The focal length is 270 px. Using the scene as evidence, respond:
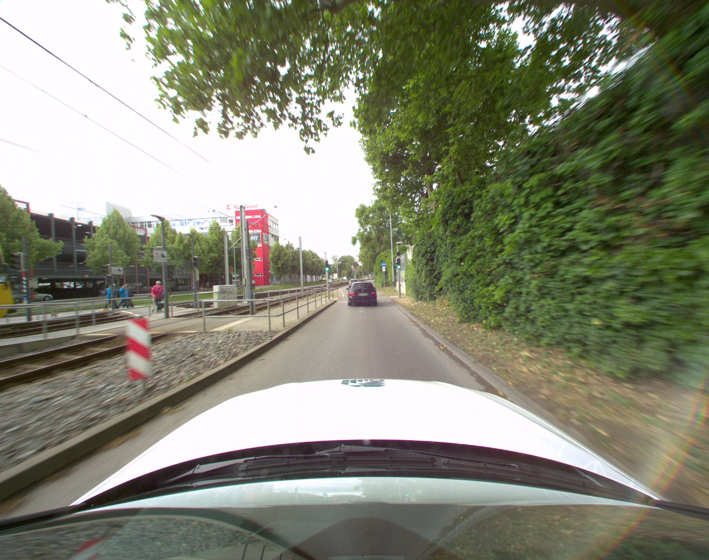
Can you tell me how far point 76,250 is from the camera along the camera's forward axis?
37043 mm

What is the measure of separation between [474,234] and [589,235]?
9.98 ft

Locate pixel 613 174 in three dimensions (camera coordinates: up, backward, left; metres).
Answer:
(1.22, -3.15, -3.01)

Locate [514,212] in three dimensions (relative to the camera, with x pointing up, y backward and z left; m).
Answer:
(1.03, -4.20, -2.46)

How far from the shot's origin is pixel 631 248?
2.80 meters

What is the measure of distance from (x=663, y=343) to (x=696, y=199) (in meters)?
1.45

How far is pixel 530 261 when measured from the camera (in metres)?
3.89

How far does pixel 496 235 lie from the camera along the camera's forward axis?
17.9 feet

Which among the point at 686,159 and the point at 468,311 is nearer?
the point at 686,159

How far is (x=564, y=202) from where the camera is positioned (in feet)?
11.7

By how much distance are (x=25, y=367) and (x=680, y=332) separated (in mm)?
10400

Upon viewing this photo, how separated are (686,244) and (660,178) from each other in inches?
24.8

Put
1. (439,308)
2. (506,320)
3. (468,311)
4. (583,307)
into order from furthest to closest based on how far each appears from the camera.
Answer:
1. (439,308)
2. (468,311)
3. (506,320)
4. (583,307)

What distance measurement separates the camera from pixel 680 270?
250 centimetres

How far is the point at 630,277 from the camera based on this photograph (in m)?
2.84

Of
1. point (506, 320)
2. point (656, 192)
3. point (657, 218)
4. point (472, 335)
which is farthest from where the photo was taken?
point (472, 335)

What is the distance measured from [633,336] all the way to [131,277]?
59.8 m

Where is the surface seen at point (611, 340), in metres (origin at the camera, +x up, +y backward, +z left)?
(-0.71, -3.07, -2.91)

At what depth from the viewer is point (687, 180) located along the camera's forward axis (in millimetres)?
2344

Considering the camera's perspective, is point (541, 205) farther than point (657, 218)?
Yes

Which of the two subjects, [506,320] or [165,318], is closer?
[506,320]

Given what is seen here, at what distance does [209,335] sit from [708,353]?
8.89 meters

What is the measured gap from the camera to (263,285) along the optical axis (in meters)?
77.9
